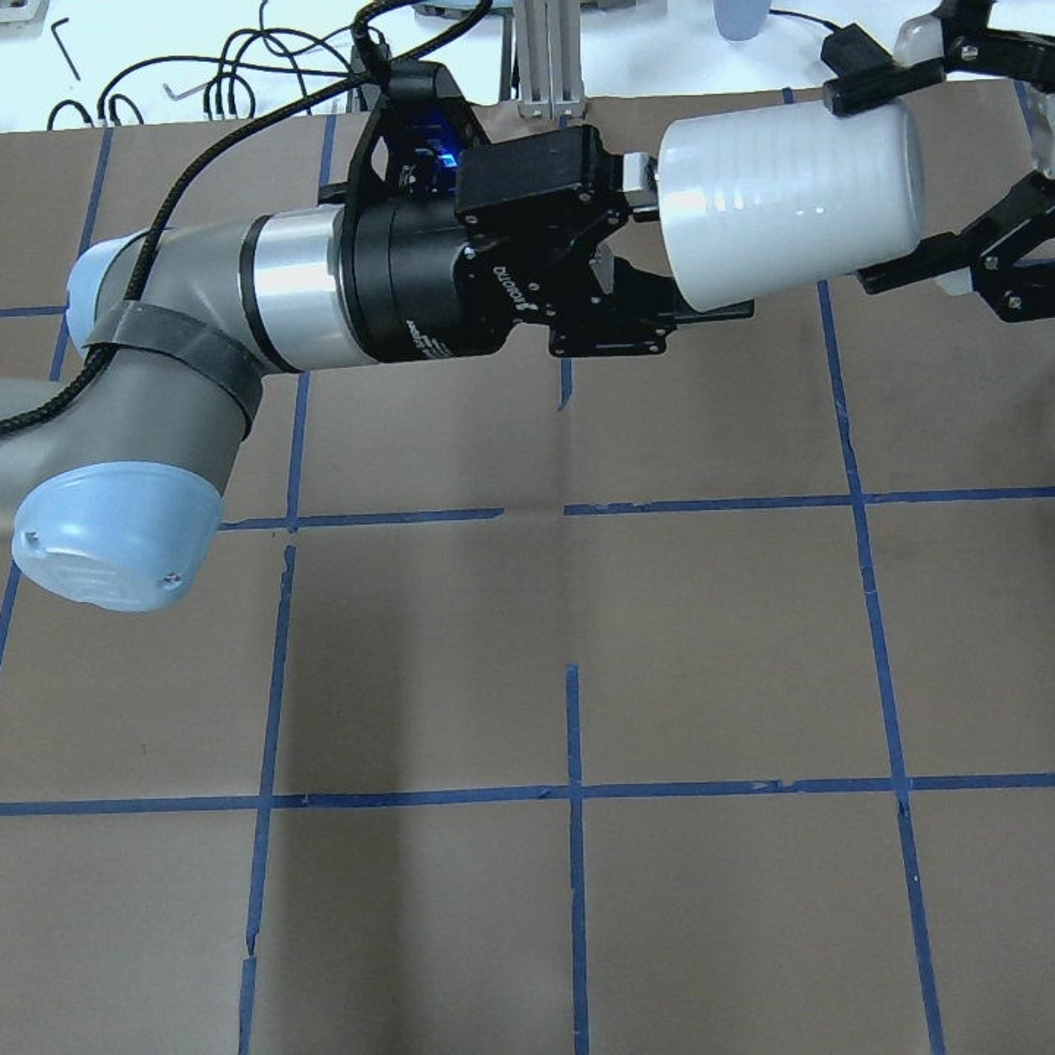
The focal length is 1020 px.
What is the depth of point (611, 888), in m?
0.752
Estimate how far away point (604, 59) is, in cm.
121.4
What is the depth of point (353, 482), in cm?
90.8
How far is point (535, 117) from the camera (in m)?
1.053
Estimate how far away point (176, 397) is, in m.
0.447
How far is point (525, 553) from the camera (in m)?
0.868
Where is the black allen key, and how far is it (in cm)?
(54, 28), 129.0 cm
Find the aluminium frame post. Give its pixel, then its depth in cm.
(550, 40), 97.9 cm
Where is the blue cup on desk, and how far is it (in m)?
(739, 21), 1.190 m
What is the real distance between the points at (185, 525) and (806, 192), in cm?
28.3
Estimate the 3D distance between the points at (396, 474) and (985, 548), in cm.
50.4
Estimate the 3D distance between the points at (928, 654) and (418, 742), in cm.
41.1
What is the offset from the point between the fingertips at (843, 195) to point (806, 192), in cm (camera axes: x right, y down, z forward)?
-1.9, 0.6, -2.0
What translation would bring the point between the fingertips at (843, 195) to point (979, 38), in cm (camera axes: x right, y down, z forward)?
3.3, -3.8, -4.1
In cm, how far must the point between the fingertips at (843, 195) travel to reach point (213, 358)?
27.8
